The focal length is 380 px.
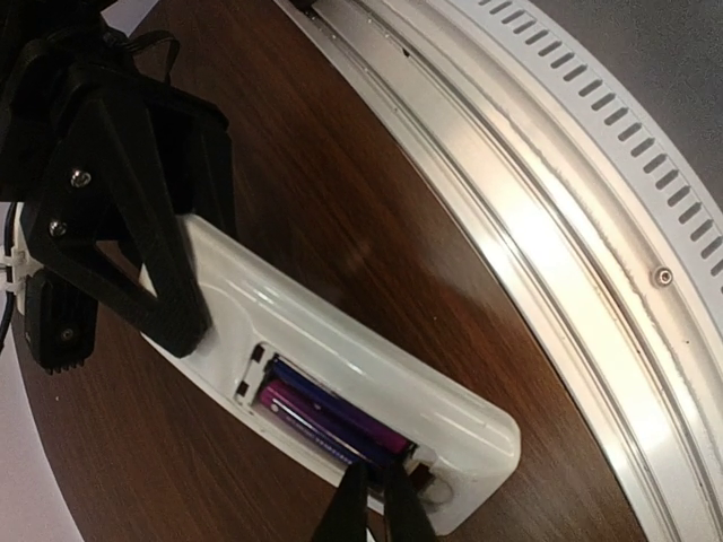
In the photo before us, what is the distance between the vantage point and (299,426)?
10.1cm

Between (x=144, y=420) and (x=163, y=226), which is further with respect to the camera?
(x=144, y=420)

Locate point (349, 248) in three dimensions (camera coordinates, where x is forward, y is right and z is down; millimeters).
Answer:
(224, -12, -20)

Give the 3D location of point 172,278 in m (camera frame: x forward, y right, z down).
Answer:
(0.094, -0.054, -0.001)

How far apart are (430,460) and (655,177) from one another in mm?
181

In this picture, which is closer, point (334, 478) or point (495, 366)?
point (334, 478)

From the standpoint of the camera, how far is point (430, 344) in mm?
204

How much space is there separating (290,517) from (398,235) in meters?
0.212

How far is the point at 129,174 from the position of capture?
0.086 meters

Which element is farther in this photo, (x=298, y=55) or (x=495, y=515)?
(x=298, y=55)

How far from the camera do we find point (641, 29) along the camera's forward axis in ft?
0.507

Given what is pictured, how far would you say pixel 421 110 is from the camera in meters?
0.209

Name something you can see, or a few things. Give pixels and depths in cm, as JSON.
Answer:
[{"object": "slotted metal rail", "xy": [542, 226], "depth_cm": 18.3}, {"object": "remote control", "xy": [372, 359], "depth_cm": 9.3}]

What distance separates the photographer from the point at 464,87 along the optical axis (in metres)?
0.199

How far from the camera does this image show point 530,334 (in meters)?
0.184

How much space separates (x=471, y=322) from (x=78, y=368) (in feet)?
1.449

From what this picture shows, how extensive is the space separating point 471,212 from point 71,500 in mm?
669

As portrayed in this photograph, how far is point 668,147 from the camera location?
0.503 ft
